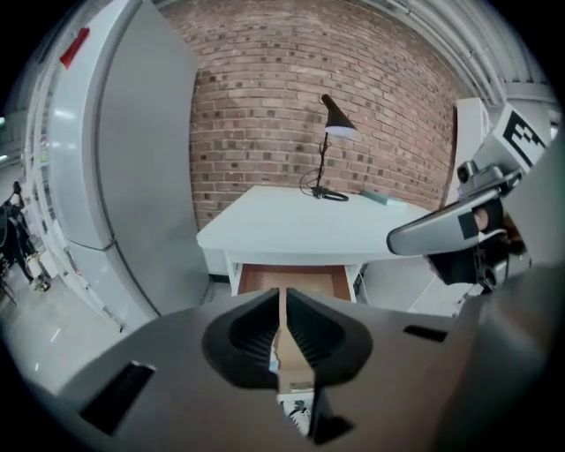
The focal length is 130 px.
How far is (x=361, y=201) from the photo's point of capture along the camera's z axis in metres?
0.577

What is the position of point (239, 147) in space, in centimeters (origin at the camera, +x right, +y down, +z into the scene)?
(-23.6, -41.3, 63.3)

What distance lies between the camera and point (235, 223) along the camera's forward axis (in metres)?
0.249

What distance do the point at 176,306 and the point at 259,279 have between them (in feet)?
1.662

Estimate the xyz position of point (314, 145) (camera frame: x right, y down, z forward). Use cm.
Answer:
(16.7, -43.9, 65.7)

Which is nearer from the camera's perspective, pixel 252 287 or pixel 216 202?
pixel 252 287

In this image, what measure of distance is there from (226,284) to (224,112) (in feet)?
3.888

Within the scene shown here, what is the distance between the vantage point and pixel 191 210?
25.63 inches

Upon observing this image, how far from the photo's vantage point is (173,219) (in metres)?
0.505

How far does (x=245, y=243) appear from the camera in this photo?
194 mm

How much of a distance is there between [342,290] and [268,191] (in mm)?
484

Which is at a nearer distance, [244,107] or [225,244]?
[225,244]

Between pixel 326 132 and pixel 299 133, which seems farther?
pixel 299 133

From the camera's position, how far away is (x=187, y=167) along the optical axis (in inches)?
22.24

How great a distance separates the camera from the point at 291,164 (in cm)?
69.3

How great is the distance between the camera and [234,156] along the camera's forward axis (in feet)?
2.127

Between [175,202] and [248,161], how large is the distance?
1.382 feet
